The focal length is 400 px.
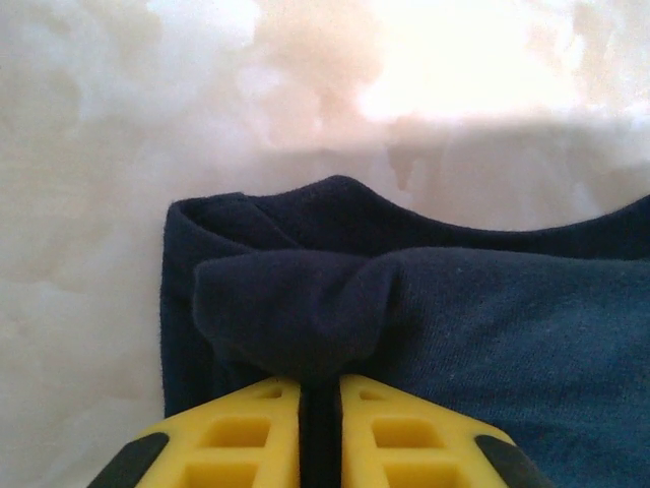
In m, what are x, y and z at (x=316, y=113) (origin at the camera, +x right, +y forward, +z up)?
(-0.001, 0.112, 0.038)

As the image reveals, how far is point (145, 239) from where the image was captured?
0.10 metres

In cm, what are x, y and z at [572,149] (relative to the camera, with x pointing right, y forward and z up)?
(9.4, 14.6, 3.6)

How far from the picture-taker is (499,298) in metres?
0.10

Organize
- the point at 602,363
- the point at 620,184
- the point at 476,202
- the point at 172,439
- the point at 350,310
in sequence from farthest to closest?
the point at 620,184 > the point at 476,202 > the point at 602,363 > the point at 350,310 > the point at 172,439

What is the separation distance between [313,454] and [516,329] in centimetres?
5.9

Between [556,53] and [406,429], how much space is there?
14.7 centimetres

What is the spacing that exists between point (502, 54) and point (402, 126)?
51 millimetres

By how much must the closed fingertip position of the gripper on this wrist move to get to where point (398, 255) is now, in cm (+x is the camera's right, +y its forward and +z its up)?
(1.9, 0.3, 3.2)

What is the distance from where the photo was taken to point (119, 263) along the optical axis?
0.306ft

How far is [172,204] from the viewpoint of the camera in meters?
0.10

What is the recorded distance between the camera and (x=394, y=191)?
11.9cm

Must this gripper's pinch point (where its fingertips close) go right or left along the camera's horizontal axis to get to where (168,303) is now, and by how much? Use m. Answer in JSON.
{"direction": "left", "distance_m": 0.036}

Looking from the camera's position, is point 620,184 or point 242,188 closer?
point 242,188

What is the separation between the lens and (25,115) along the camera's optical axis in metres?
0.09

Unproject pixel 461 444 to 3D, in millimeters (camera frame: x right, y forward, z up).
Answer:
(22, 61, -31)

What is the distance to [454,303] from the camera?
9.6cm

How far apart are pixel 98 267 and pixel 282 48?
0.07m

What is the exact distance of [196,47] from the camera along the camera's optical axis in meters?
0.10

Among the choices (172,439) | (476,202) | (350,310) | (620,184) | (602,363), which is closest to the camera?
(172,439)

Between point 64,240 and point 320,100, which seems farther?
point 320,100

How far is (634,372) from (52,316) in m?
0.15

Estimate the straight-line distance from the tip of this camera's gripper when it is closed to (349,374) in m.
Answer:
0.01

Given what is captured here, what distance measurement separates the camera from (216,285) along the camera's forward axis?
8.3cm

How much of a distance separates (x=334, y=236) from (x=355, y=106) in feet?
0.13

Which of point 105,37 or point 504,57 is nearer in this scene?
point 105,37

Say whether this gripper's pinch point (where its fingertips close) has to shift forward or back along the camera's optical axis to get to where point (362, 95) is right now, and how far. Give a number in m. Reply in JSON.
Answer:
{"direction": "forward", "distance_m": 0.023}
